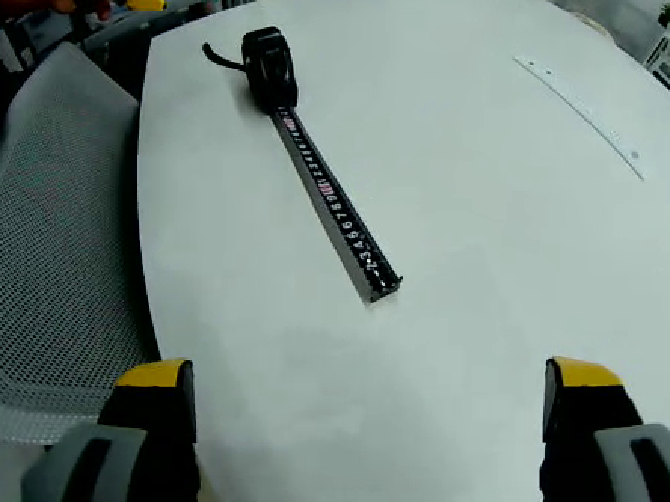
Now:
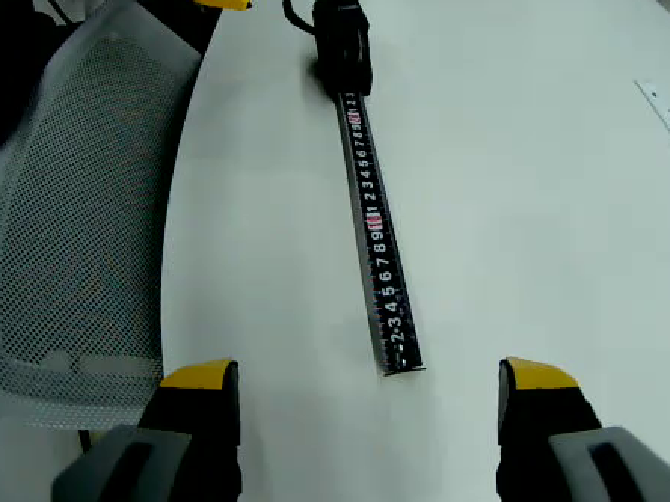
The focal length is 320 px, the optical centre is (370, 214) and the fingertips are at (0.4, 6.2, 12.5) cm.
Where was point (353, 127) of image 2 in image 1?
[291, 129]
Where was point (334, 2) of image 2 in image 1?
[261, 33]
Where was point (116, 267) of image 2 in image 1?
[97, 288]
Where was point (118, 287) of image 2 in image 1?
[102, 305]
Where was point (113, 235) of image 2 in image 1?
[90, 259]
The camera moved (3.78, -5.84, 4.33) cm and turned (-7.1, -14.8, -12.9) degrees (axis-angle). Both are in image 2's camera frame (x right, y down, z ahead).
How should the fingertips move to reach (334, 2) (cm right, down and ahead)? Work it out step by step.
In image 1: (261, 33)
Lens distortion: too large to triangulate
Estimated depth ~ 23.0 cm
Right of the camera ~ -3.2 cm
Down from the camera ~ -18.4 cm
From the fingertips = (right, down, depth) - fingertips = (-3.2, -18.4, 23.0) - (0.4, 6.2, 12.5) = (-3.6, -24.6, 10.5) cm
Between the fingers? no
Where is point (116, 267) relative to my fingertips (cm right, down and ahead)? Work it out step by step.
In image 1: (97, 288)
Lens distortion: too large to triangulate
Estimated depth ~ 21.2 cm
Right of the camera ~ -22.3 cm
Down from the camera ~ 4.6 cm
From the fingertips = (right, down, depth) - fingertips = (-22.3, 4.6, 21.2) - (0.4, 6.2, 12.5) = (-22.7, -1.6, 8.7) cm
Between the fingers? no
